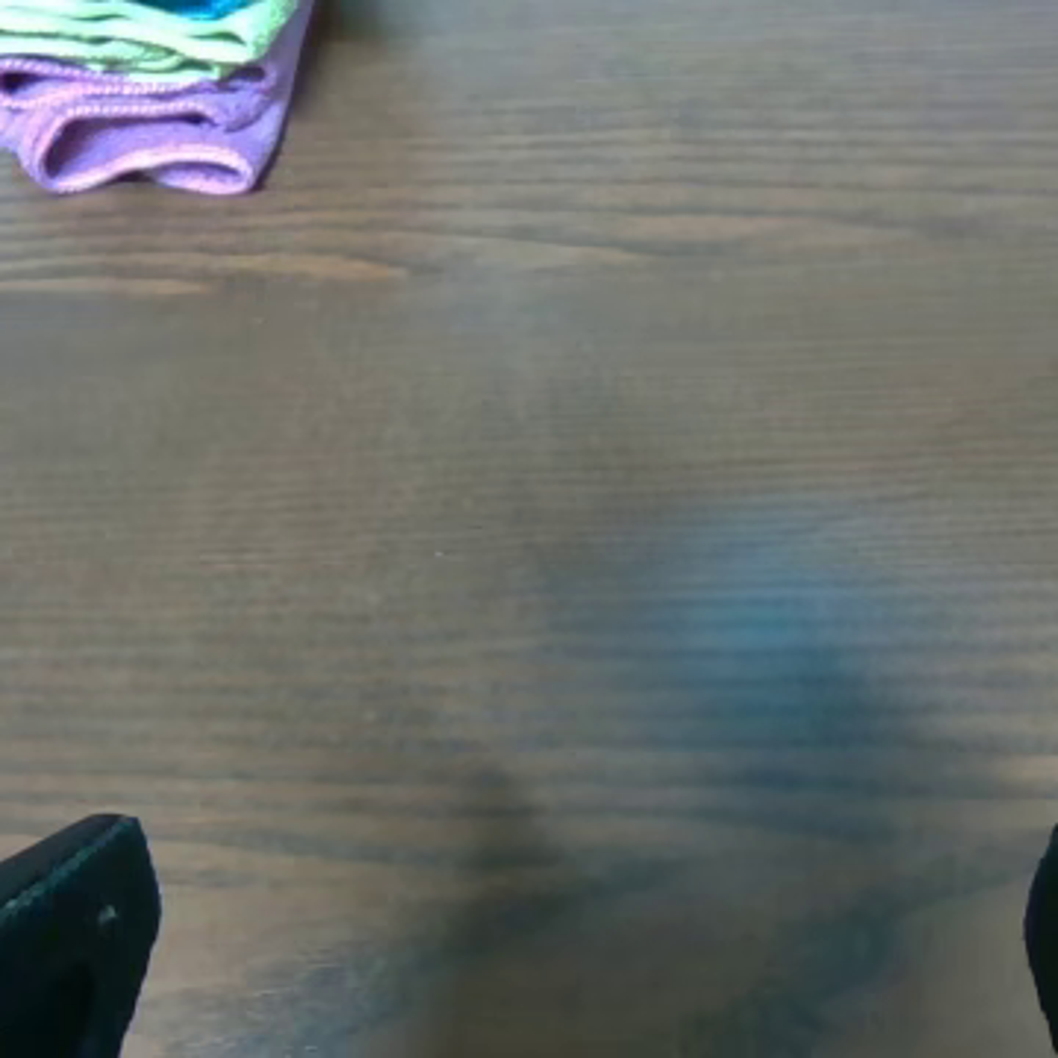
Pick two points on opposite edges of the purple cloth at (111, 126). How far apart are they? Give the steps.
Physical span ≈ 9.5 cm
Edge pixels: (3, 147), (289, 94)
Apparent span = √((289 - 3)² + (147 - 94)²) = 291 px
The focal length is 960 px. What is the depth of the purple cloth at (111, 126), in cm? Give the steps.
Depth = focal length · physical span / apparent span = 960 · 9.5 / 291 = 31.3 cm
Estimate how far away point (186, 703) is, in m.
0.22
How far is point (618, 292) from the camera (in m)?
0.29
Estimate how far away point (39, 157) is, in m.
0.31
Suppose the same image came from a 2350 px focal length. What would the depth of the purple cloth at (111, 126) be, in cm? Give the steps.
Depth = focal length · physical span / apparent span = 2350 · 9.5 / 291 = 76.7 cm
